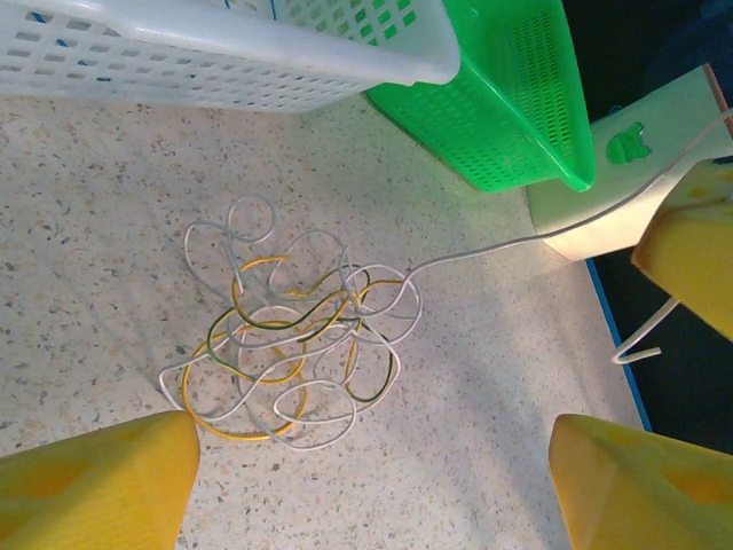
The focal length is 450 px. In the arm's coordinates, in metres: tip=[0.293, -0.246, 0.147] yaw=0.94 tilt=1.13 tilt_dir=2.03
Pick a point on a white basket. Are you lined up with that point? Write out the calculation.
White basket: at (116, 52)
Going straight down, the gripper lands at: (143, 462)
Error right in the image ≈ -0.062 m
Error up in the image ≈ 0.131 m
Image right, in the arm's axes = (cos(yaw), sin(yaw)) = (cos(0.94), sin(0.94)) = (0.590, 0.808)
Image up, in the arm's axes = (-sin(yaw), cos(yaw)) = (-0.808, 0.590)
Move = error right × image right + error up × image up = -0.062 × (0.590, 0.808) + 0.131 × (-0.808, 0.590) = (-0.142, 0.027) m
Goal = tip + move = (0.293, -0.246) + (-0.142, 0.027) = (0.151, -0.219) m
Length of the move = √((-0.142)² + 0.027²) = 0.145 m
Lined up (within 0.02 m)? 0.145 ≥ 0.02, so no
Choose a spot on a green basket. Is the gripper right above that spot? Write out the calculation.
Green basket: at (507, 123)
Going straight down, the gripper lands at: (143, 462)
Error right in the image ≈ 0.179 m
Error up in the image ≈ 0.243 m
Image right, in the arm's axes = (cos(yaw), sin(yaw)) = (cos(0.94), sin(0.94)) = (0.590, 0.808)
Image up, in the arm's axes = (-sin(yaw), cos(yaw)) = (-0.808, 0.590)
Move = error right × image right + error up × image up = 0.179 × (0.590, 0.808) + 0.243 × (-0.808, 0.590) = (-0.091, 0.288) m
Goal = tip + move = (0.293, -0.246) + (-0.091, 0.288) = (0.202, 0.042) m
Length of the move = √((-0.091)² + 0.288²) = 0.302 m
Lined up (within 0.02 m)? 0.302 ≥ 0.02, so no
